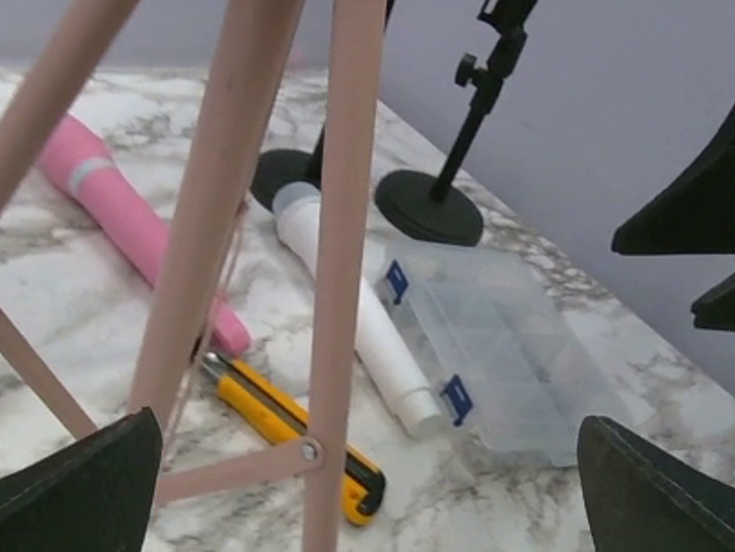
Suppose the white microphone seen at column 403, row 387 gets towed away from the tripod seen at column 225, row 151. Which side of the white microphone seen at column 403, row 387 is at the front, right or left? right
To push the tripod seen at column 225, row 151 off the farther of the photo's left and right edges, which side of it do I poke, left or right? left
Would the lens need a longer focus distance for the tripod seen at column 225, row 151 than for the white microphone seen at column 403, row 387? no
